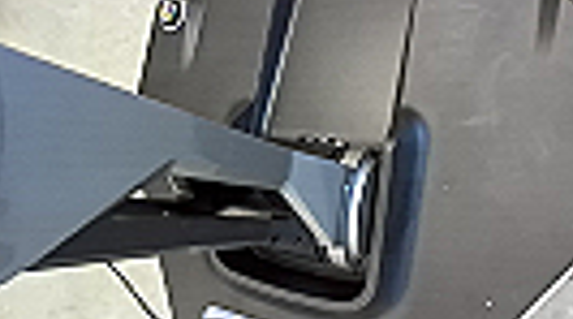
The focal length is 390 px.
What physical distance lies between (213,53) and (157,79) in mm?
107

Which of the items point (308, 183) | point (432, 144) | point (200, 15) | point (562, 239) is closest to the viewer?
point (308, 183)

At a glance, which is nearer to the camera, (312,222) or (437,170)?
(312,222)

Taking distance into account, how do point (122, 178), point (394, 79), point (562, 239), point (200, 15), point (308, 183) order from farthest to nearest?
point (200, 15) → point (394, 79) → point (562, 239) → point (308, 183) → point (122, 178)

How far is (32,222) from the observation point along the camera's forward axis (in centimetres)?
14.1

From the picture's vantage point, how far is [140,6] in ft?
3.37

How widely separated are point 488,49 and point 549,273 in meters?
0.22

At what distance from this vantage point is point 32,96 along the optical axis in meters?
0.14

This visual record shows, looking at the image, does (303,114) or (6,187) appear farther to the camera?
(303,114)

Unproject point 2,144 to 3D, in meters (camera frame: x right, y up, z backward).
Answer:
(-0.088, 0.005, -0.128)

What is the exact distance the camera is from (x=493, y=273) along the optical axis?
348 mm

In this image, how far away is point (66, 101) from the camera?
0.477ft

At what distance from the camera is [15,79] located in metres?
0.13

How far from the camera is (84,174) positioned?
15.2 cm

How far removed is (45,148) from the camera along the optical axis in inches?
5.40

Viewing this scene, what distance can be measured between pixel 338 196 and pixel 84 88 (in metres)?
0.23

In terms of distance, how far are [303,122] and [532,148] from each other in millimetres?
267

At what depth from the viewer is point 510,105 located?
0.37 meters

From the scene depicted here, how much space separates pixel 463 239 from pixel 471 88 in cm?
15.2

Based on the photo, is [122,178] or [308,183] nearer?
[122,178]

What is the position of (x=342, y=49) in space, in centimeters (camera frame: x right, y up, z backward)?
(7.5, 14.5, -51.1)

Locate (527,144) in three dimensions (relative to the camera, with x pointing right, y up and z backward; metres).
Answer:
(0.229, 0.014, -0.354)

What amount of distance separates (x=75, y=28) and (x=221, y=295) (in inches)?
38.81
